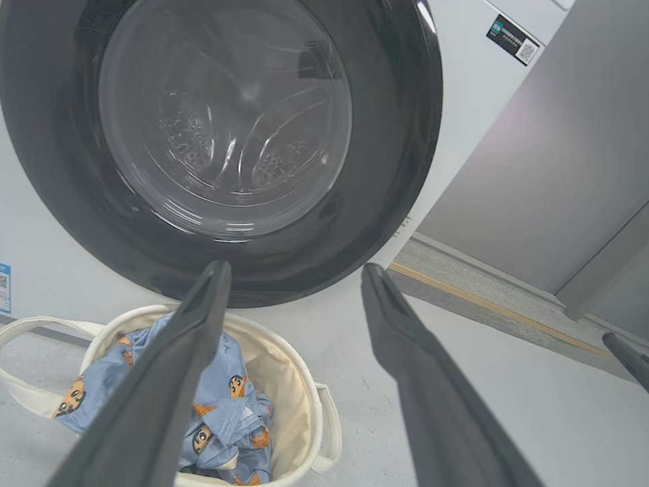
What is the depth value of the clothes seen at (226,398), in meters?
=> 0.418 meters
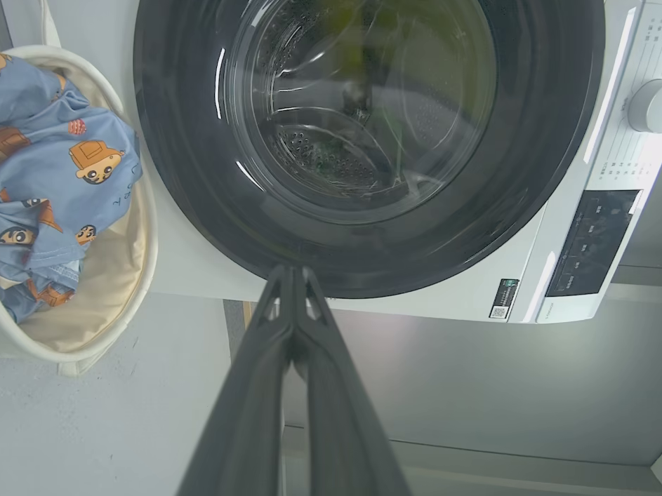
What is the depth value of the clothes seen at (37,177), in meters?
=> 0.290 meters
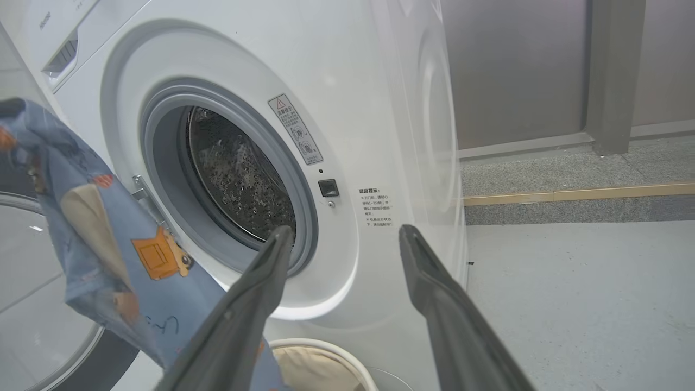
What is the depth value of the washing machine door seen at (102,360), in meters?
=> 0.421 meters
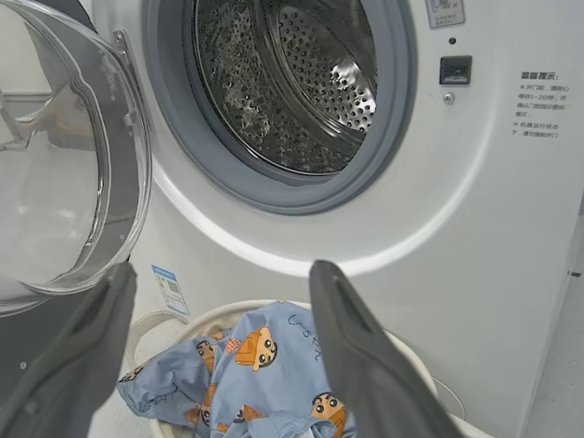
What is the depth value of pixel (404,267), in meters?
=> 0.465 meters
